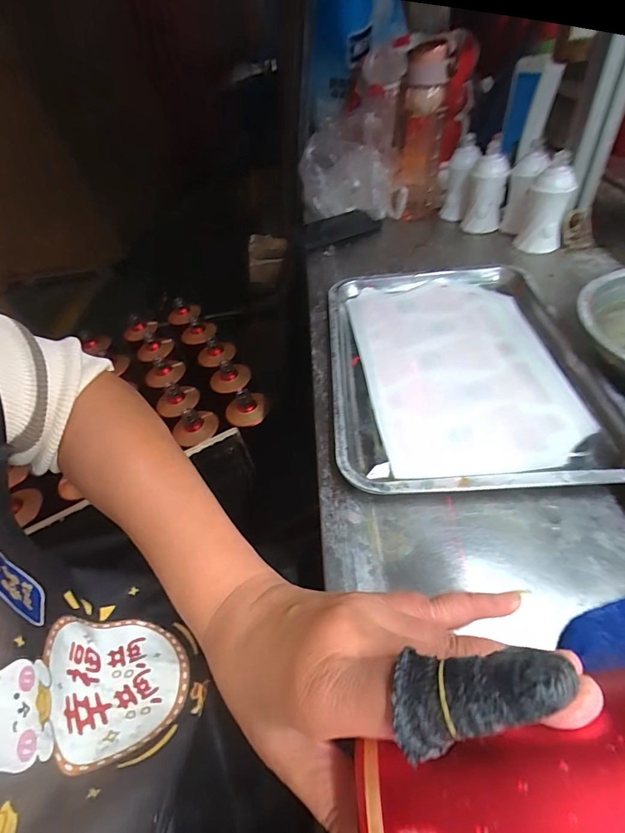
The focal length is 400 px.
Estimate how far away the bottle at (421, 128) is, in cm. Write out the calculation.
Opposite edges: (429, 39), (409, 220)
True span: about 29.8 cm
Span in pixels = sqrt((429 - 409)^2 + (220 - 39)^2) = 182 px
Depth = focal length * true span / span in pixels = 400 * 29.8 / 182 = 65.5 cm
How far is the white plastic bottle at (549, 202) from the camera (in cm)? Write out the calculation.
Opposite edges: (566, 150), (534, 255)
True span: about 15.5 cm
Span in pixels = sqrt((566 - 534)^2 + (255 - 150)^2) = 110 px
Depth = focal length * true span / span in pixels = 400 * 15.5 / 110 = 56.4 cm
